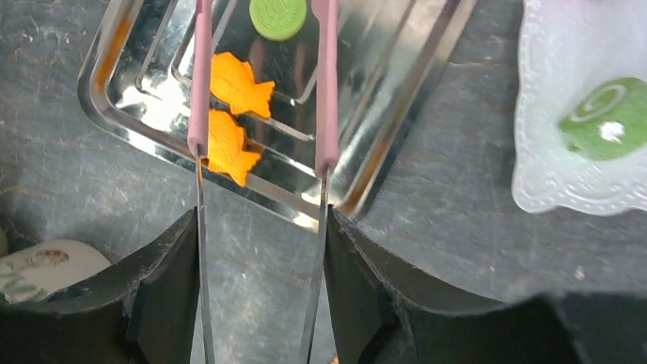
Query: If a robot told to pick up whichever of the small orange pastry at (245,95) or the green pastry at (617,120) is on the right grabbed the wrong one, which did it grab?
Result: The small orange pastry
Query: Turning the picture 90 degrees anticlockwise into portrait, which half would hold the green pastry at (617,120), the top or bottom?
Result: Top
